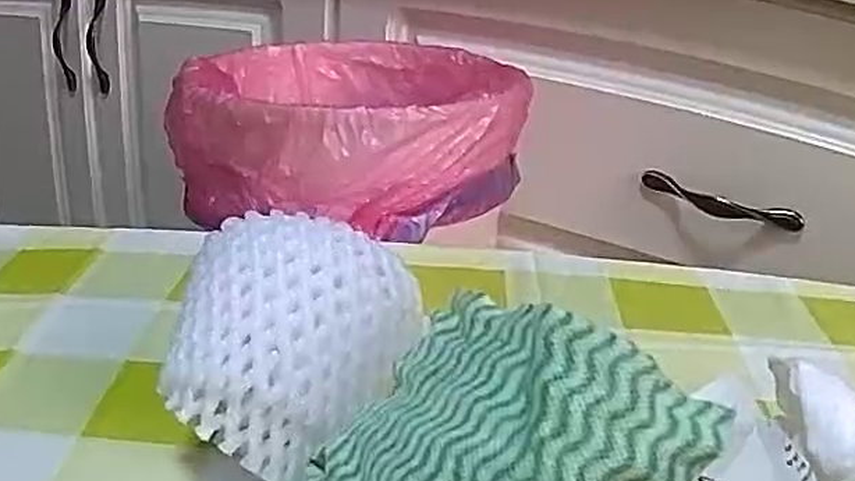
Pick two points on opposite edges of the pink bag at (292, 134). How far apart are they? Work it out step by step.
Physical size ≈ 23.0 cm
Edges: (164, 127), (516, 147)
Size in pixels = √((516 − 164)² + (147 − 127)²) = 353 px
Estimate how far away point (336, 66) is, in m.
0.665
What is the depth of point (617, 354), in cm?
21.4
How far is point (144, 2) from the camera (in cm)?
84.2
